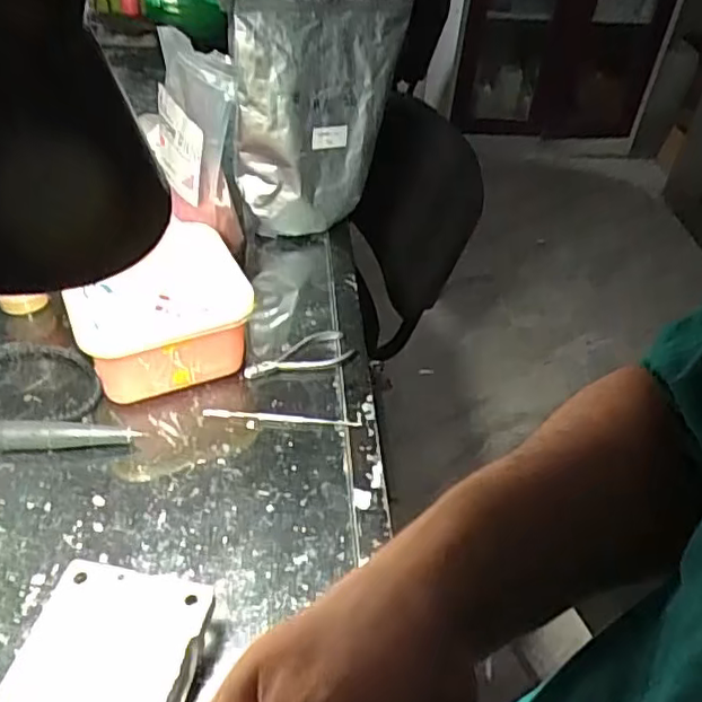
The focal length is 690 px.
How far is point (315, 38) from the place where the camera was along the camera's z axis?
77.5cm

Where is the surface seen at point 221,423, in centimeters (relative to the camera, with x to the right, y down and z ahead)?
(-13.1, 7.4, 69.7)

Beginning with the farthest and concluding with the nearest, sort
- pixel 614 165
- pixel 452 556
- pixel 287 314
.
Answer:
pixel 614 165 > pixel 287 314 > pixel 452 556

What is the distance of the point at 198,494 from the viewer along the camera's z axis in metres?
0.630

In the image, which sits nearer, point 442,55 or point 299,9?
point 299,9

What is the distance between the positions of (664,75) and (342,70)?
5.594 ft

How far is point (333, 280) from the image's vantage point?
0.868m

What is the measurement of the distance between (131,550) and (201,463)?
0.105 metres

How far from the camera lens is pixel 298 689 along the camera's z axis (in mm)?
187

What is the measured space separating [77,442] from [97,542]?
10.8 centimetres

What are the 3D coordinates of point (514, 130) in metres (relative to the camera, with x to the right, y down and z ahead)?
(0.623, -0.844, 2.613)

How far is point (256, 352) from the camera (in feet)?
3.458

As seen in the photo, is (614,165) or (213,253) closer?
(213,253)

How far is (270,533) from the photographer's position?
0.606m

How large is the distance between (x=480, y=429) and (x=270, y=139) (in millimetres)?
1130

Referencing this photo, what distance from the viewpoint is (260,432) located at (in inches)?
27.44

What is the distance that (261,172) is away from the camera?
86.5 centimetres

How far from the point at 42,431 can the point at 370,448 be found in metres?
0.313

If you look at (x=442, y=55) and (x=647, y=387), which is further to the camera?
(x=442, y=55)

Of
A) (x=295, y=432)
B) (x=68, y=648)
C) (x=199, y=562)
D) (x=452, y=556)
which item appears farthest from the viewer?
(x=295, y=432)

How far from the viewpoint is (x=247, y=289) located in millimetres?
696

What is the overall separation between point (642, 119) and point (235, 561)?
221.9cm

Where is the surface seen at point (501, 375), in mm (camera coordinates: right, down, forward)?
(414, 66, 1892)
